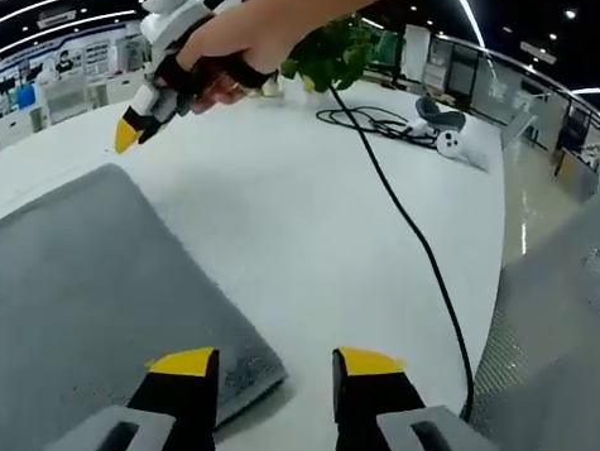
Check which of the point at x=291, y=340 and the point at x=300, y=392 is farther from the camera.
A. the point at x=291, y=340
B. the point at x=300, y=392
A. the point at x=291, y=340
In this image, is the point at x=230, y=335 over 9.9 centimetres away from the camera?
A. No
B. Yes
B. Yes
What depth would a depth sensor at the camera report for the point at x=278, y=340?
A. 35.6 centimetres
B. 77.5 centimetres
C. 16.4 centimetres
C. 16.4 centimetres
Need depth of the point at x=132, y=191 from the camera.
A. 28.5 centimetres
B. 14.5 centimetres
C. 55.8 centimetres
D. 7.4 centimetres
A. 28.5 centimetres
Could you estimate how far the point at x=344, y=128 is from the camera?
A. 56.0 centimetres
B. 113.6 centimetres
A. 56.0 centimetres
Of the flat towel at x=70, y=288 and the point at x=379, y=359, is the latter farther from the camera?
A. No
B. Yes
A. No
